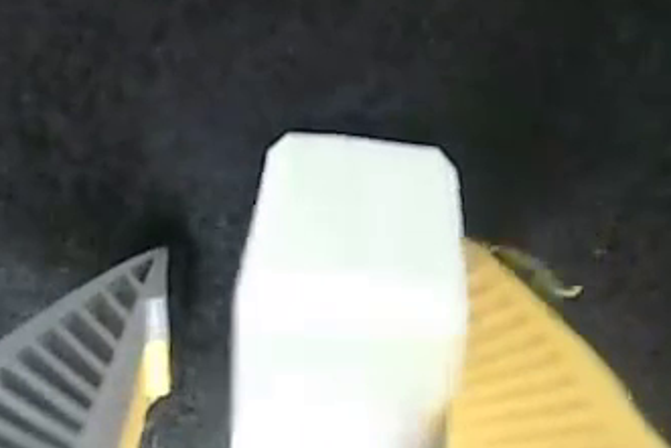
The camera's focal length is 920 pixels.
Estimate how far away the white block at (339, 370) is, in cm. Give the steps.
Physical size ≈ 2.4 cm
Endpoints: (233, 357), (453, 385)
Size in the image = √((453 − 233)² + (385 − 357)²) = 222 px
Distance from the camera = focal length × physical size / size in the image = 920 × 2.4 / 222 = 9.9 cm
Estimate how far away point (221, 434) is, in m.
0.15
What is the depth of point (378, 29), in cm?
11.6
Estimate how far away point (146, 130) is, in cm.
12.3
